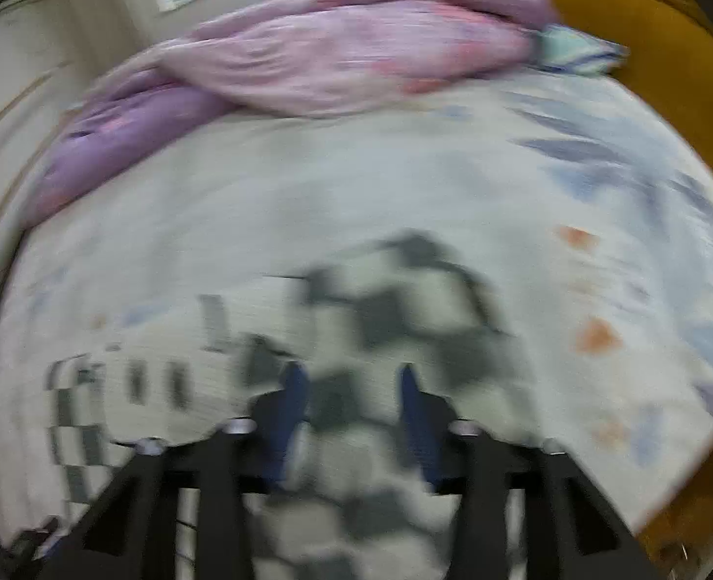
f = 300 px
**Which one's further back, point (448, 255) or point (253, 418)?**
Point (448, 255), it's more distant.

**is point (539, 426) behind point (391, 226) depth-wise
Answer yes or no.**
no

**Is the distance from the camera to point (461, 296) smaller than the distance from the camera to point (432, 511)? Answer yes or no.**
no

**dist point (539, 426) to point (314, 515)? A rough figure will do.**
Estimated: 19 cm.

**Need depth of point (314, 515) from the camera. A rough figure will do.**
17 cm, roughly.

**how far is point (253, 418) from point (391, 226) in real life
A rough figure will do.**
27 cm or so.

